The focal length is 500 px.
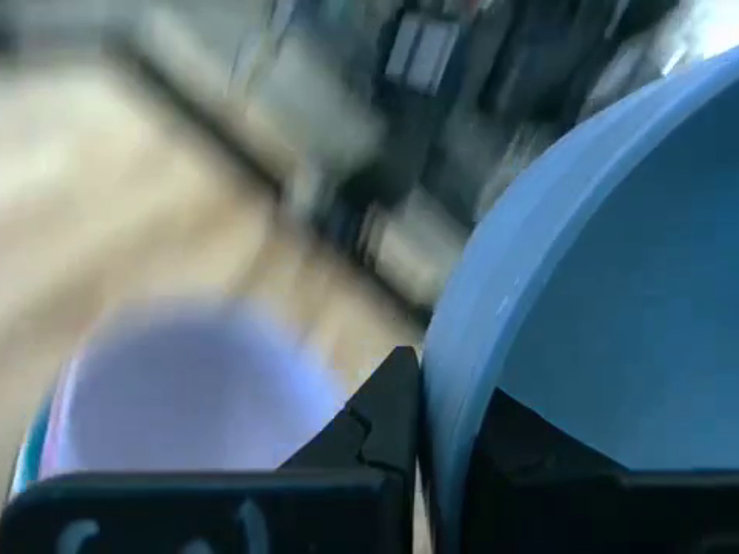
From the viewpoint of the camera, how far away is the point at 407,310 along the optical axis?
0.773 m

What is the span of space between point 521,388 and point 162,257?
458 mm

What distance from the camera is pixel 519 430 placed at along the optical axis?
6.8 centimetres

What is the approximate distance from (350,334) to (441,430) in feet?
1.854

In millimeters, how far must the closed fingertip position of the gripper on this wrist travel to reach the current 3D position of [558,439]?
46

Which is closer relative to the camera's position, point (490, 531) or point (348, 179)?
point (490, 531)

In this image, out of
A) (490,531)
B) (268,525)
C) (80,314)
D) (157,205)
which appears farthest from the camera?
(157,205)

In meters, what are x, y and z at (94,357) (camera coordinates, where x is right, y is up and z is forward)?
(-0.141, -0.042, 0.255)

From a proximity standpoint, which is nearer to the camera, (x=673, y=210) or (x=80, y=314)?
(x=673, y=210)

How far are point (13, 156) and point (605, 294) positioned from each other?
1.710ft

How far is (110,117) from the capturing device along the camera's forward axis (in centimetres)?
58.3

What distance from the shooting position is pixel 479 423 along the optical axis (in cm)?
6.9

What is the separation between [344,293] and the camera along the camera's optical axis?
2.246 ft

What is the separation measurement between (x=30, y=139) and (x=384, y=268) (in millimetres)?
489

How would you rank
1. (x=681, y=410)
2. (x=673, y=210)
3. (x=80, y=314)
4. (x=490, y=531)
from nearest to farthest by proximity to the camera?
(x=490, y=531)
(x=673, y=210)
(x=681, y=410)
(x=80, y=314)

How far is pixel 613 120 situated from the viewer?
83 mm

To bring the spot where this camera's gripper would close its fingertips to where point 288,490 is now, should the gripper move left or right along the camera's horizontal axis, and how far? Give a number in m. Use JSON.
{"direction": "left", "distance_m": 0.017}

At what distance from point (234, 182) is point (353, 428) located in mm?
651

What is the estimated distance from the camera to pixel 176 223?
1.793ft

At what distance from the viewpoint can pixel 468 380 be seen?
0.238 feet

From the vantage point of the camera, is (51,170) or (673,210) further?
(51,170)

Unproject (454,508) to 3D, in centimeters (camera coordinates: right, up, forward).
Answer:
(1.2, -3.4, 7.2)

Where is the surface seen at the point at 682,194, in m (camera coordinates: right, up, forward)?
(0.071, 0.019, 0.112)

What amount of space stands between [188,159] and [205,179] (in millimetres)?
36

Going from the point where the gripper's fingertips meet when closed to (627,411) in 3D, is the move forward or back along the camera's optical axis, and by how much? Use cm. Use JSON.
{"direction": "forward", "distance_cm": 2.3}

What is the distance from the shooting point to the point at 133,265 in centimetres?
47.3

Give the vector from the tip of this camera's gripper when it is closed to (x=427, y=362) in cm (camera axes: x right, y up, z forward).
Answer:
(0.0, 0.4, -1.5)
